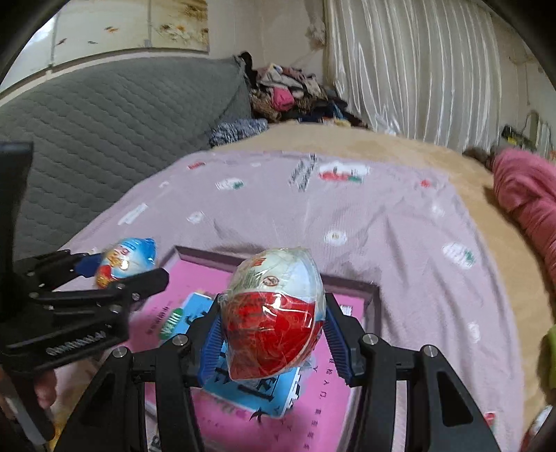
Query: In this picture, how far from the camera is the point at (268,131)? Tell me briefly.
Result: Depth: 45 inches.
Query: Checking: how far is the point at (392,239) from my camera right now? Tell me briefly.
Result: About 12 inches from the camera.
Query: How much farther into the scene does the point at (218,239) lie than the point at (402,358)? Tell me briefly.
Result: Close to 12 inches.
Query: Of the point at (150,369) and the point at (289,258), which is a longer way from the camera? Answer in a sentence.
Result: The point at (289,258) is the farther one.
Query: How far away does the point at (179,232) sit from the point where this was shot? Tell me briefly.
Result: 15 inches.
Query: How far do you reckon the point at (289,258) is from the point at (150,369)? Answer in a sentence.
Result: The distance is about 3 inches.
